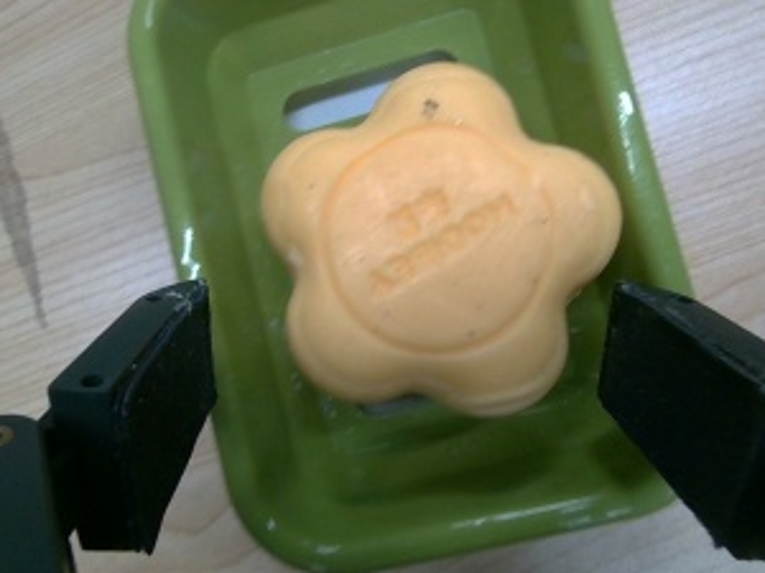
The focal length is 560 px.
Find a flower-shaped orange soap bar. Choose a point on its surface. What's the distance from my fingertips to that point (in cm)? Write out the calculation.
Where the fingertips would meet: at (401, 315), depth ≈ 11.2 cm
Flower-shaped orange soap bar: at (444, 222), depth ≈ 8.9 cm
Ahead = object depth − fingertip depth = 8.9 − 11.2 = -2.3 cm
Right of the fingertips ≈ 0.5 cm
Down from the fingertips ≈ -1.5 cm
Straight-line distance = √(ahead² + right² + down²) = √((-2.3)² + 0.5² + (-1.5)²) = 2.8 cm
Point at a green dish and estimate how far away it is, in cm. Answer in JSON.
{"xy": [368, 492], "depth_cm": 11.7}
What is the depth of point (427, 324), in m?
0.090
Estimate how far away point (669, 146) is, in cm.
13.3
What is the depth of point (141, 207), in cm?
14.7
